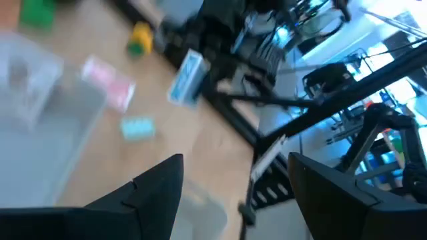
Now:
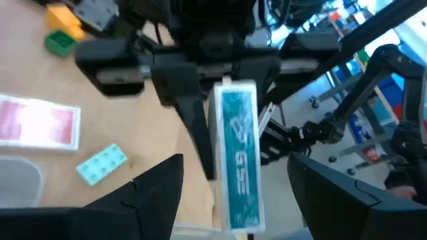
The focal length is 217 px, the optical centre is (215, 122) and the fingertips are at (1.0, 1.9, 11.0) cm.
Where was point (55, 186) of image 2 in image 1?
[102, 128]
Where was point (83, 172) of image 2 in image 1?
[123, 125]
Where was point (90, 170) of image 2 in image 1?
[128, 127]
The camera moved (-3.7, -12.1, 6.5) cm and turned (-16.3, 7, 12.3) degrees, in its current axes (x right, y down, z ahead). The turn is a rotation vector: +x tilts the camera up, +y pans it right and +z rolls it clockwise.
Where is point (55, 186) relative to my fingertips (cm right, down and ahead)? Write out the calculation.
In image 1: (102, 128)
Lens distortion: small
With the camera's turn undone = (102, 128) rotated by (16.3, -7, -12.3) degrees = (61, 93)
Disparity in y = 93 - 186 = -93 px
Pixels from centre = 93 - 122 = -29 px
Depth = (focal length * move down - pixels from centre * move ahead) / disparity = (217 * (-12.1) - (-29) * 6.5) / (-93) = (-2625.7 - (-188.5)) / (-93) = -2437.2 / (-93) = 26.2 cm
Right of the camera: about -19.5 cm
Down from the camera: about 7.9 cm
From the fingertips = (right, down, depth) - fingertips = (-19.5, 7.9, 26.2) - (1.0, 1.9, 11.0) = (-20.5, 6.0, 15.2) cm
Would the fingertips close on that exact spot? no
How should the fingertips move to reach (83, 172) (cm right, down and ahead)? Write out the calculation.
In image 1: (123, 125)
Lens distortion: small
With the camera's turn undone = (123, 125) rotated by (16.3, -7, -12.3) degrees = (83, 85)
Disparity in y = 85 - 172 = -87 px
Pixels from centre = 85 - 122 = -37 px
Depth = (focal length * move down - pixels from centre * move ahead) / disparity = (217 * (-12.1) - (-37) * 6.5) / (-87) = (-2625.7 - (-240.5)) / (-87) = -2385.2 / (-87) = 27.4 cm
Right of the camera: about -16.8 cm
Down from the camera: about 6.4 cm
From the fingertips = (right, down, depth) - fingertips = (-16.8, 6.4, 27.4) - (1.0, 1.9, 11.0) = (-17.8, 4.5, 16.4) cm
Would the fingertips close on that exact spot? no
